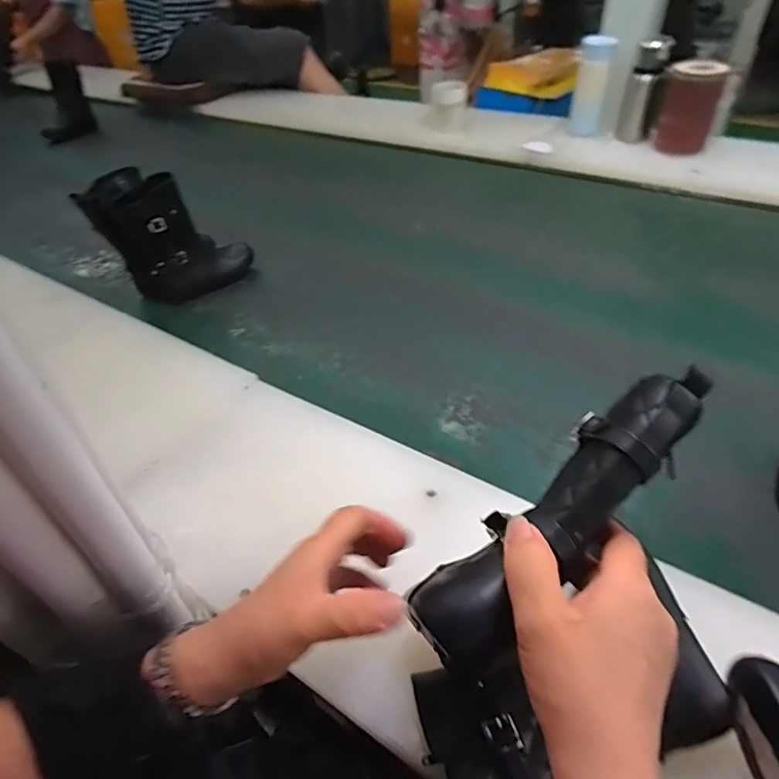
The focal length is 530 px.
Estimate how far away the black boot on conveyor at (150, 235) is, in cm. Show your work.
Edges: (119, 168), (212, 292)
True size ≈ 26.3 cm
Size in the image = √((212 - 119)² + (292 - 168)²) = 155 px
Distance from the camera = focal length · true size / size in the image = 530 · 26.3 / 155 = 89.9 cm
